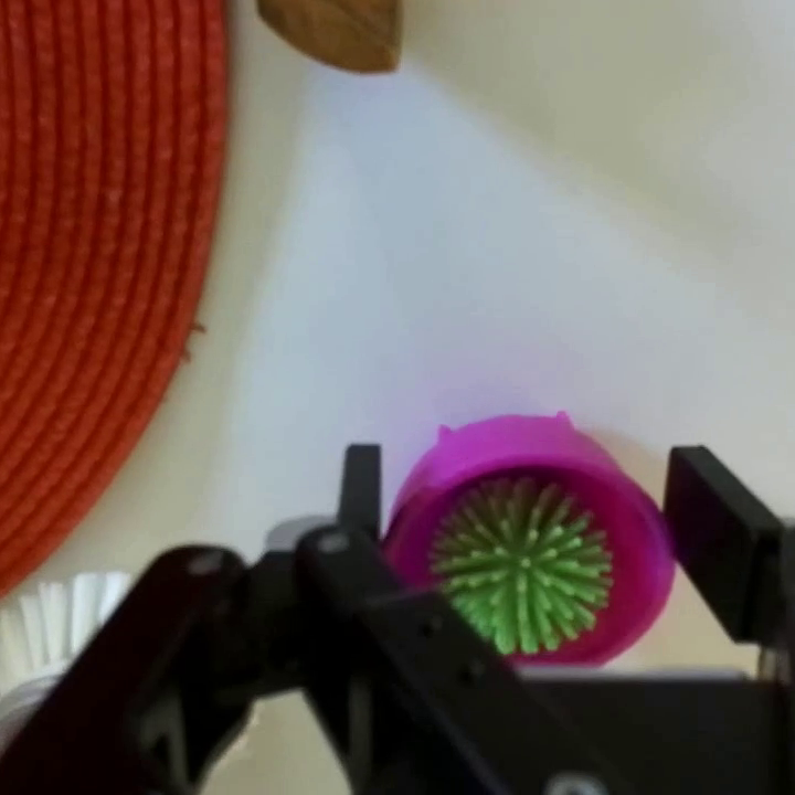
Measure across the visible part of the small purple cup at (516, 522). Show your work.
Actual span ~ 6.1 cm
Opposite edges: (425, 454), (653, 623)
Apparent span = sqrt((653 - 425)**2 + (623 - 454)**2) = 284 px
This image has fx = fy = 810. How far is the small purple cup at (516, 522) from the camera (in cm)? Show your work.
Distance = focal length * actual span / apparent span = 810 * 6.1 / 284 = 17.4 cm
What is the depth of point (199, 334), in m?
0.193
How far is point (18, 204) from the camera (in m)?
0.178
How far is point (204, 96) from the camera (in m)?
0.168
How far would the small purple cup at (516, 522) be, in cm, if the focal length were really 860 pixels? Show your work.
Distance = focal length * actual span / apparent span = 860 * 6.1 / 284 = 18.5 cm
